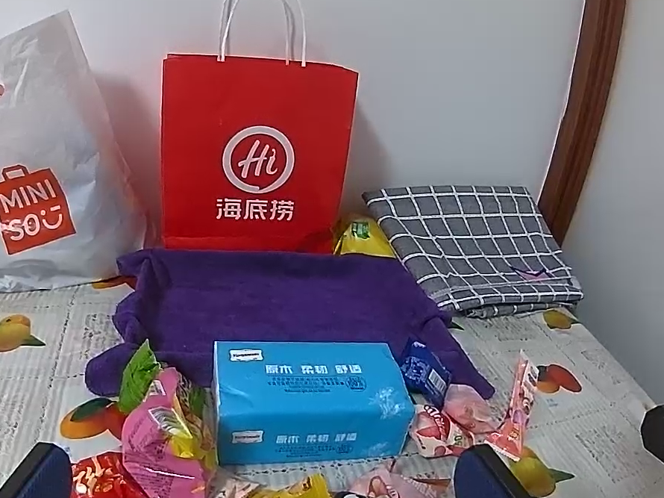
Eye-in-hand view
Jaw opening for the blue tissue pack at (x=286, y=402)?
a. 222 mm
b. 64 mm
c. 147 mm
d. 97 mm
d.
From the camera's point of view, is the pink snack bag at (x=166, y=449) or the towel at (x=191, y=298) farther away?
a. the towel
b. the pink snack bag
a.
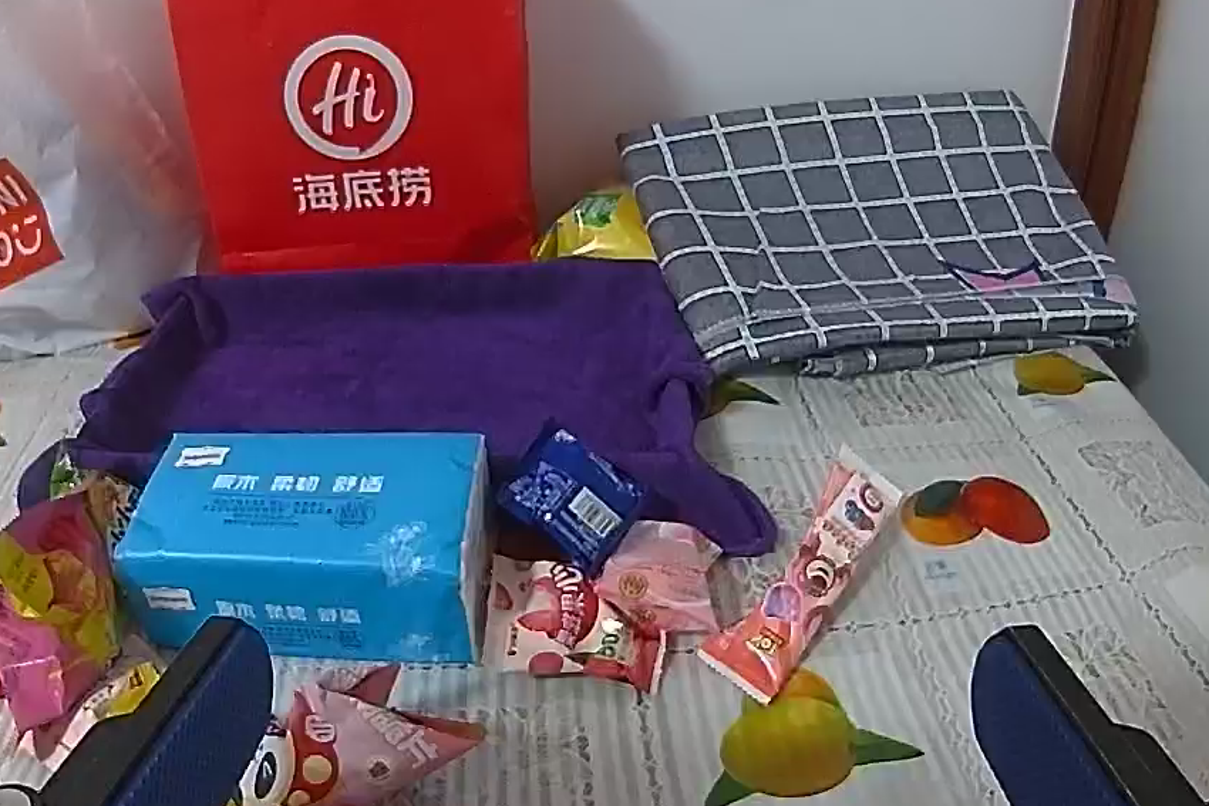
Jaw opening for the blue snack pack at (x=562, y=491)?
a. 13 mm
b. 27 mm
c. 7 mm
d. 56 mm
d.
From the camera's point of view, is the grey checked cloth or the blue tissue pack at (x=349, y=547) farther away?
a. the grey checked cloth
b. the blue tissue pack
a.
